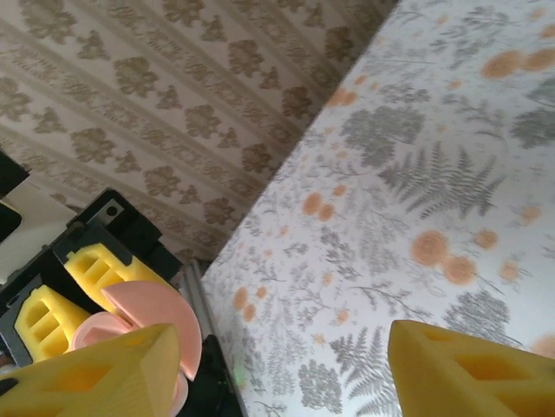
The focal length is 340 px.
The case lid at (152, 313) is located 2.0 inches from the end effector's fingertips.
